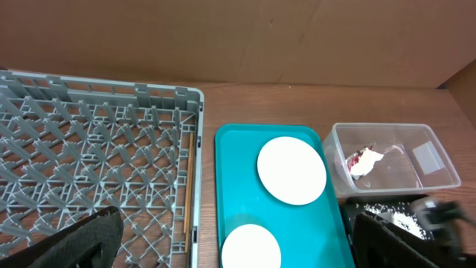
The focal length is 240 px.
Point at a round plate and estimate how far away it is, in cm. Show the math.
Location: (291, 168)
Edge pixels: (291, 137), (291, 204)
Span in pixels = 204 − 137 = 67 px
Physical span ≈ 18.0 cm
Distance from the camera = focal length × physical span ÷ span in pixels = 240 × 18.0 ÷ 67 = 64.5 cm
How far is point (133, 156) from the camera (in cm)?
56.7
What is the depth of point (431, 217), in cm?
33.0
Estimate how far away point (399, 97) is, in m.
0.88
